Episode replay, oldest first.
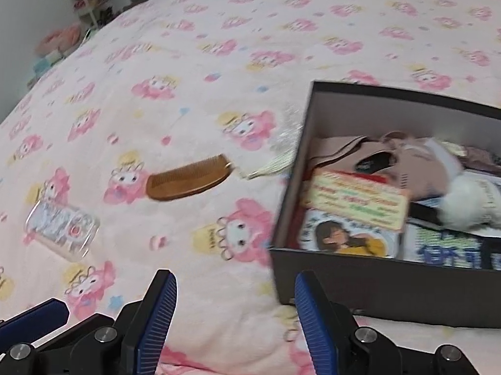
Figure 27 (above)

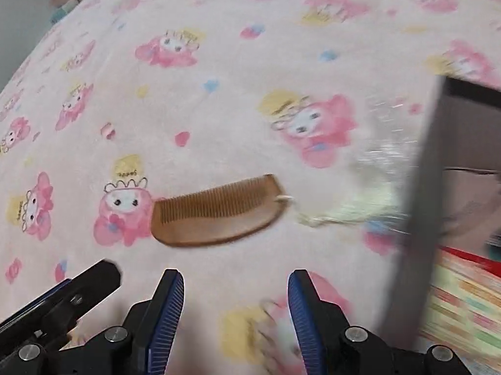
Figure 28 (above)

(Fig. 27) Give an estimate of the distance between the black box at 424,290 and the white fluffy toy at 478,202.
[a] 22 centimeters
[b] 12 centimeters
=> b
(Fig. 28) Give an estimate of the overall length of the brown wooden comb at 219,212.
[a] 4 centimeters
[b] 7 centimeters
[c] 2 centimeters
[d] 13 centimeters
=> d
